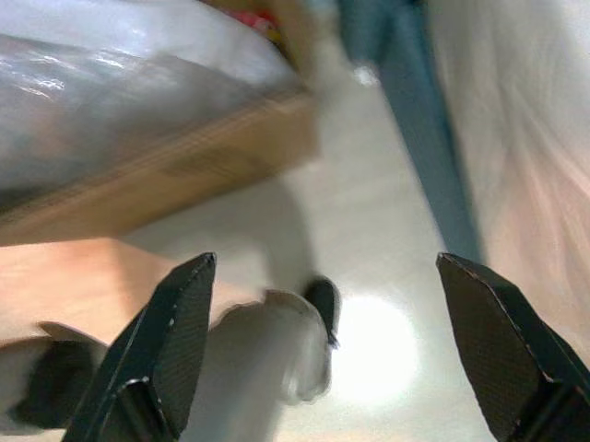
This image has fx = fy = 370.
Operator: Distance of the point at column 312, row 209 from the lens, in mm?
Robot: 661
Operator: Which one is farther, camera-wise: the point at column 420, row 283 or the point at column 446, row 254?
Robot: point at column 420, row 283
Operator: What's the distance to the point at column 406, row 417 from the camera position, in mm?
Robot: 624
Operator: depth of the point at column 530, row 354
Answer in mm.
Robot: 70
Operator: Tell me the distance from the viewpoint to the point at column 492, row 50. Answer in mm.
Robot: 296
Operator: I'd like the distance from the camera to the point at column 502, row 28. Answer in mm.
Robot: 283
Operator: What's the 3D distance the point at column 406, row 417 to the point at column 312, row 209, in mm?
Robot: 385
